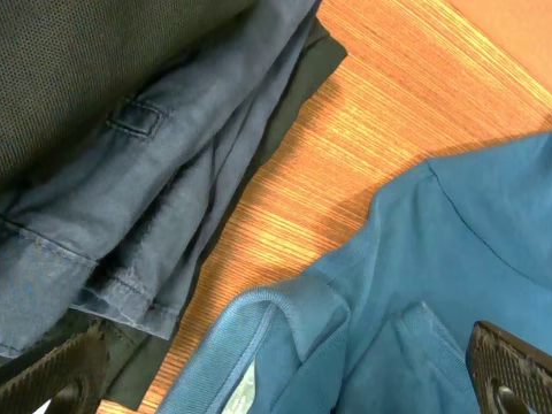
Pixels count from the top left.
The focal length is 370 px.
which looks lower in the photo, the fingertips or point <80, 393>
In the photo, point <80, 393> appears lower than the fingertips.
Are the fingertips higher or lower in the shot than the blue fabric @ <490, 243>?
In the shot, the fingertips appear lower than the blue fabric @ <490, 243>.
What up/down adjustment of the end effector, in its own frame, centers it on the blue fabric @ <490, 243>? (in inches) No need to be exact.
The gripper should go 4 in down.
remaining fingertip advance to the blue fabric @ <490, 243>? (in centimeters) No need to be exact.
The blue fabric @ <490, 243> is 20 cm ahead.
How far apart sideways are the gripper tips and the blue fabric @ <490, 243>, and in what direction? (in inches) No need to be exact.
About 7 in right.
